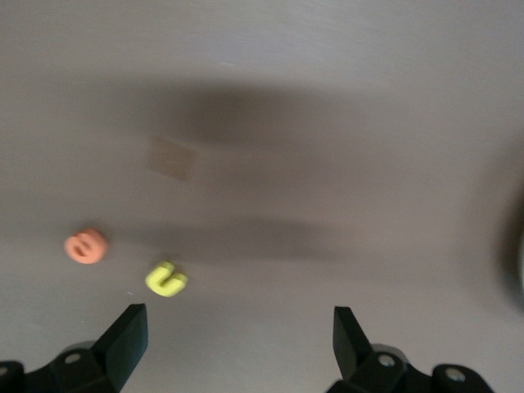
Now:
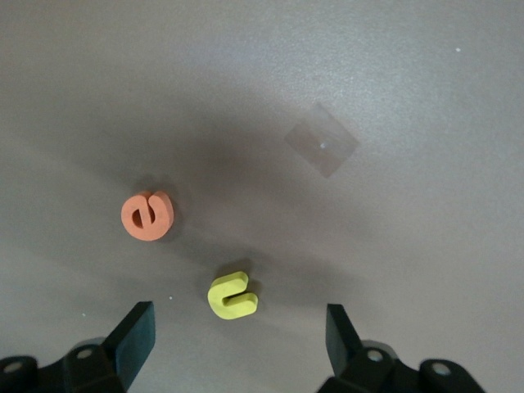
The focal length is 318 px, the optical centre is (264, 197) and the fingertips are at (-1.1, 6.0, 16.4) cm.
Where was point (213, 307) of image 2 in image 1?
[154, 290]
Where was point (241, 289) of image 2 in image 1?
[168, 274]
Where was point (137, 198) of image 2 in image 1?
[71, 239]
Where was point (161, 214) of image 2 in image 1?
[92, 243]
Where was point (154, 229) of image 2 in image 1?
[94, 254]
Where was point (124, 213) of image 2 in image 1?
[69, 250]
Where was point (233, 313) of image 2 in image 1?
[170, 291]
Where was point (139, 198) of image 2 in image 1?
[73, 238]
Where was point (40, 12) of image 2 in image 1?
out of view
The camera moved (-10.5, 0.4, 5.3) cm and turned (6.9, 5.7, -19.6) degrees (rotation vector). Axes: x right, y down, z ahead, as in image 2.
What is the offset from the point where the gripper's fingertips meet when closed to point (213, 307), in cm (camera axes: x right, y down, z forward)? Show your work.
Match in image 1: (154, 290)
Lens distortion: small
Without the rotation = (154, 290) rotated by (-6.9, -5.7, 19.6) degrees = (79, 286)
Parallax in x = 79 - 213 = -134 px
Pixels from centre = 79 - 264 = -185 px
Depth = (focal length * move right - pixels from centre * move ahead) / parallax = (318 * (-10.5) - (-185) * 5.3) / (-134) = (-3339 - (-980.5)) / (-134) = -2358.5 / (-134) = 17.6 cm
Right of the camera = (x - centre x) * depth / focal length = (213 - 264) * 17.6 / 318 = -2.8 cm
Down from the camera = (y - centre y) * depth / focal length = (307 - 197) * 17.6 / 318 = 6.1 cm
Offset = (right, down, depth) - fingertips = (-2.8, 6.1, 17.6) - (-1.1, 6.0, 16.4) = (-1.7, 0.1, 1.2) cm
Between the fingers? maybe
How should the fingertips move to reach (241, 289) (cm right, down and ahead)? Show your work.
Match in image 1: (168, 274)
Lens distortion: small
Without the rotation = (168, 274) rotated by (-6.9, -5.7, 19.6) degrees = (100, 274)
Parallax in x = 100 - 241 = -141 px
Pixels from centre = 100 - 264 = -164 px
Depth = (focal length * move right - pixels from centre * move ahead) / parallax = (318 * (-10.5) - (-164) * 5.3) / (-141) = (-3339 - (-869.2)) / (-141) = -2469.8 / (-141) = 17.5 cm
Right of the camera = (x - centre x) * depth / focal length = (241 - 264) * 17.5 / 318 = -1.3 cm
Down from the camera = (y - centre y) * depth / focal length = (289 - 197) * 17.5 / 318 = 5.1 cm
Offset = (right, down, depth) - fingertips = (-1.3, 5.1, 17.5) - (-1.1, 6.0, 16.4) = (-0.2, -0.9, 1.1) cm
Between the fingers? maybe
